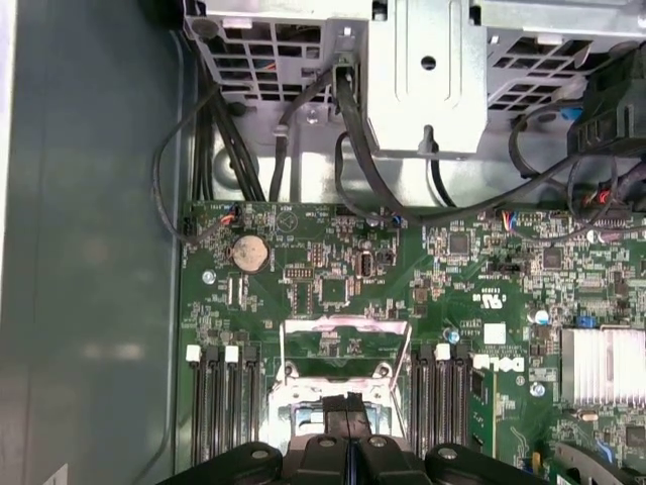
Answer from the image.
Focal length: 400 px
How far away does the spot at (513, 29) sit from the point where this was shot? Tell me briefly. Roughly 163 mm.
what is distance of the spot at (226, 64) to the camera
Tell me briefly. About 198 mm.
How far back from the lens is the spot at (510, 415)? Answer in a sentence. That's 235 mm.
